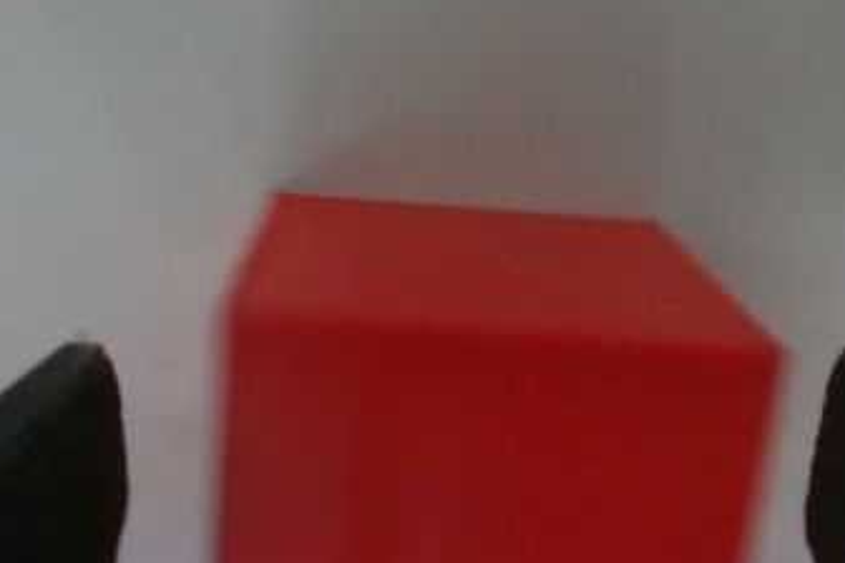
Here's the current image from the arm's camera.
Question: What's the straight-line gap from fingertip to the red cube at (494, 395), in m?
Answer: 0.007m.

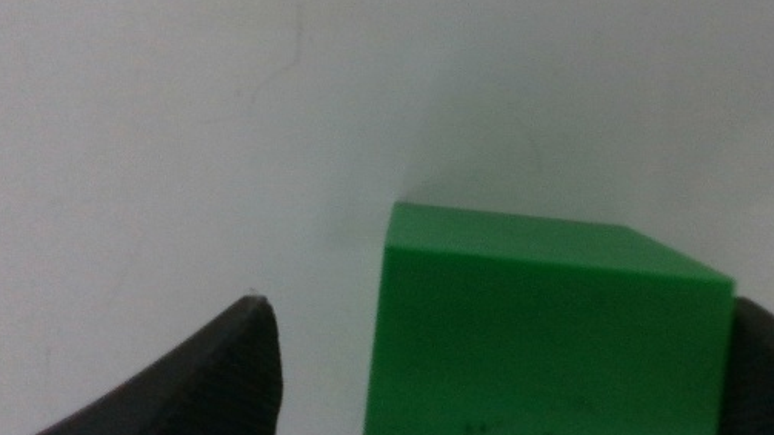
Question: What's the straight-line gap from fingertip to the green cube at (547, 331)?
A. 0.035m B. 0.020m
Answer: B. 0.020m

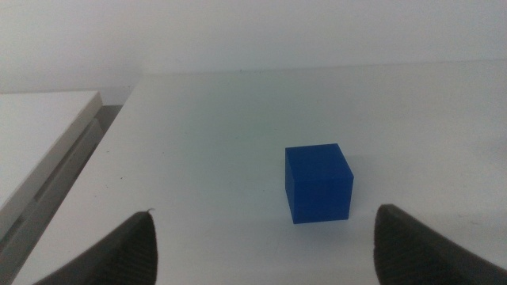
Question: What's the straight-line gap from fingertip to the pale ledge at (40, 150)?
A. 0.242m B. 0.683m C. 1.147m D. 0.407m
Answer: D. 0.407m

